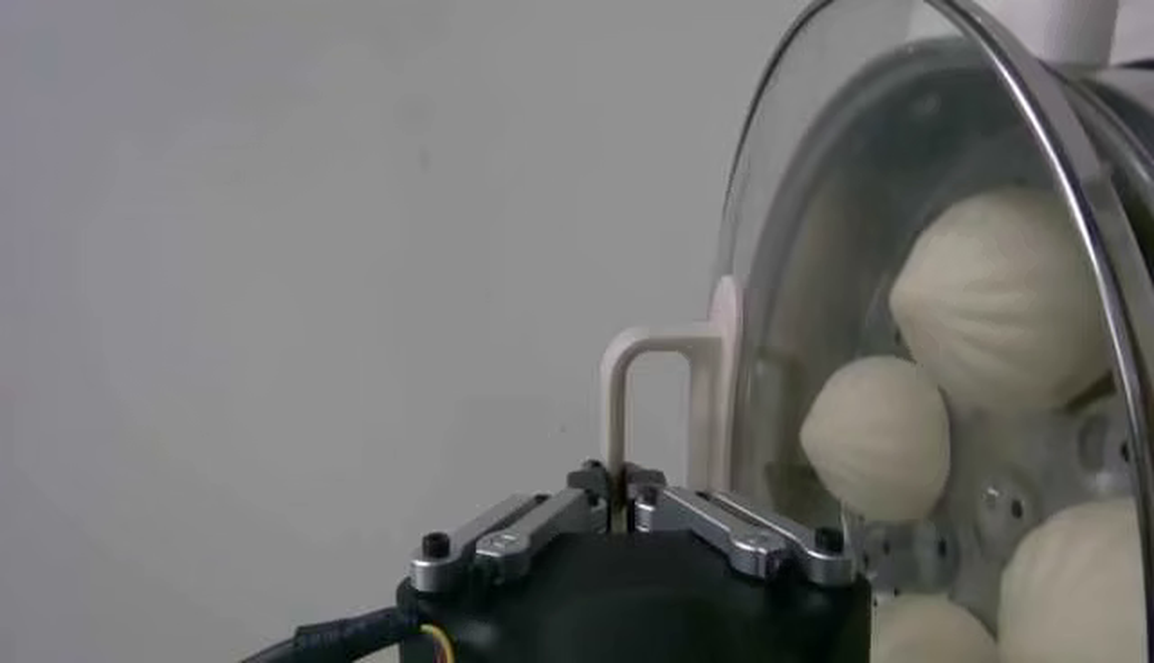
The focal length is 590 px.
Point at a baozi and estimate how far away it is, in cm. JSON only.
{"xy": [1071, 613], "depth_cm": 14.1}
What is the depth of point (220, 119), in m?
0.52
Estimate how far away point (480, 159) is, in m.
0.51
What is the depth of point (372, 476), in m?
0.55
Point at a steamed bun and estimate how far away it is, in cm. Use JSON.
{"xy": [875, 429], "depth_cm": 26.3}
